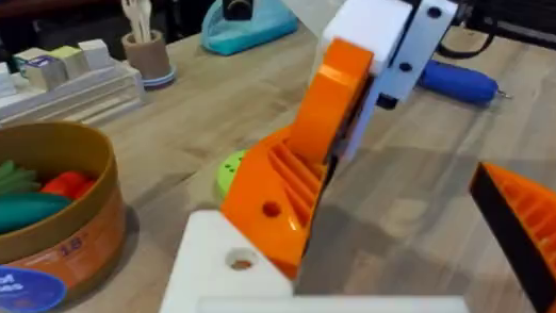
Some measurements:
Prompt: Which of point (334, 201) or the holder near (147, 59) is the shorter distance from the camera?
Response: Point (334, 201) is nearer.

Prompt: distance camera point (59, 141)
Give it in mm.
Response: 348 mm, roughly.

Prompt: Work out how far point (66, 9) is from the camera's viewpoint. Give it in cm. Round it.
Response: Estimated at 131 cm.

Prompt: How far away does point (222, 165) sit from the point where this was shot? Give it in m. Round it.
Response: It's 0.42 m away.

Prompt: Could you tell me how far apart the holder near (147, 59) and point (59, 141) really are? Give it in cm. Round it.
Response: It's about 26 cm.

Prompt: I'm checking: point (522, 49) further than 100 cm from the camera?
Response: nope

